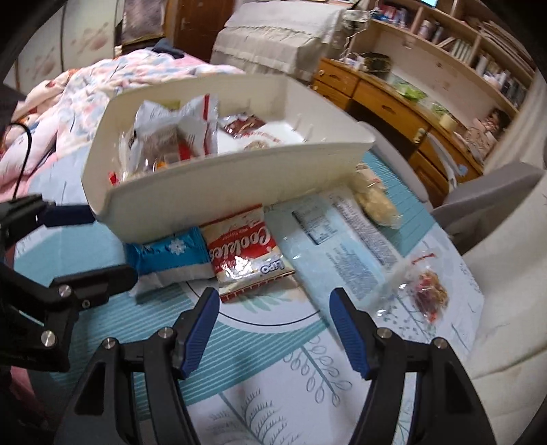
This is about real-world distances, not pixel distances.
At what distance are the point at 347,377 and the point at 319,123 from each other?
13.43 inches

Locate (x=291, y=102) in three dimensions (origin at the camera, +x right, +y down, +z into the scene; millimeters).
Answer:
(32, -248, 331)

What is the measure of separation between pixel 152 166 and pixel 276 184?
0.424 feet

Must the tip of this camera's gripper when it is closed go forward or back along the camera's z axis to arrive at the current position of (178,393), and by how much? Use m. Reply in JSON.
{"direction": "back", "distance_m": 0.082}

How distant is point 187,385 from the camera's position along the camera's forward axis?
0.412ft

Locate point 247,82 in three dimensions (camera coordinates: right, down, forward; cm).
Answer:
(-4.8, -27.3, 29.7)

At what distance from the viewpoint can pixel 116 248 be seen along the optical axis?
0.563 ft

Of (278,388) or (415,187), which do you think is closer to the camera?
(278,388)

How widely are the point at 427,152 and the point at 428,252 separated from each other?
0.863 meters

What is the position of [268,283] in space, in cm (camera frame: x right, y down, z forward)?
(-0.6, 4.4, 19.1)

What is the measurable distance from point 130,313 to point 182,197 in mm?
114

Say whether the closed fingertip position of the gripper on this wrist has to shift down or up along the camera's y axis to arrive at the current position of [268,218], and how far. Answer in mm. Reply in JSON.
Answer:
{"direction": "up", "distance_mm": 54}

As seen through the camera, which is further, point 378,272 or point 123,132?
point 123,132

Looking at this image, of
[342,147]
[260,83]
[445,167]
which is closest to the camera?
[342,147]

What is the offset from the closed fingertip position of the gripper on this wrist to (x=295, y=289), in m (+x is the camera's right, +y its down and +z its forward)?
(0.019, 0.014, 0.063)

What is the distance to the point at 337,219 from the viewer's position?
0.214 metres

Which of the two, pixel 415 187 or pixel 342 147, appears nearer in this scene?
pixel 342 147

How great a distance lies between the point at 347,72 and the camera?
2.978 ft

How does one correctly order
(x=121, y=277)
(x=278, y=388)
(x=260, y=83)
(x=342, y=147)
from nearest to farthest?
(x=121, y=277) → (x=278, y=388) → (x=342, y=147) → (x=260, y=83)

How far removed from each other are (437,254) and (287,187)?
0.271m

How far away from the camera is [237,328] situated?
162 mm

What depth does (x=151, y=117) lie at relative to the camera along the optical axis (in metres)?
0.165

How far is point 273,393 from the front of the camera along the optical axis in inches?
5.37

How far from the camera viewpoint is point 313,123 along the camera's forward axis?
0.306m

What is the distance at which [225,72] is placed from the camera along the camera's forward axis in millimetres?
810

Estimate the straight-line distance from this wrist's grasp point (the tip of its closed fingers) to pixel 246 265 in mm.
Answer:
55

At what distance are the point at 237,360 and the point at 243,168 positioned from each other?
156 millimetres
